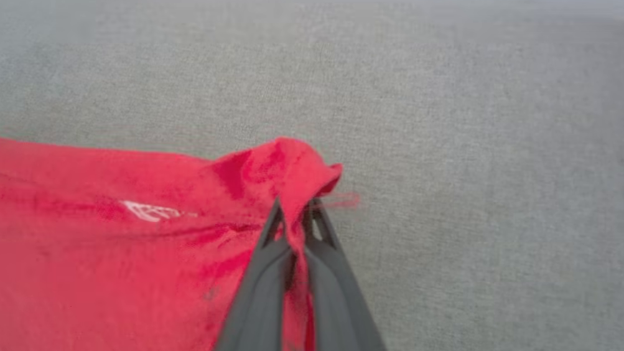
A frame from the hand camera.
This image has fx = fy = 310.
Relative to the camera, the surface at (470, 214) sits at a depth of 213 millimeters.
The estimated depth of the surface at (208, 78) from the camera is 276 millimeters.
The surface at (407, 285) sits 198 millimeters from the camera.
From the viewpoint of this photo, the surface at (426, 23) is 289 millimeters away.
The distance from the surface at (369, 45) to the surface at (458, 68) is 79 millimeters.
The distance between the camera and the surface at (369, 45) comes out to 280 millimeters.
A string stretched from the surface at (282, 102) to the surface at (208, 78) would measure 77 millimeters.
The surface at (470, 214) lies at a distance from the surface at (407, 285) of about 67 millimeters.
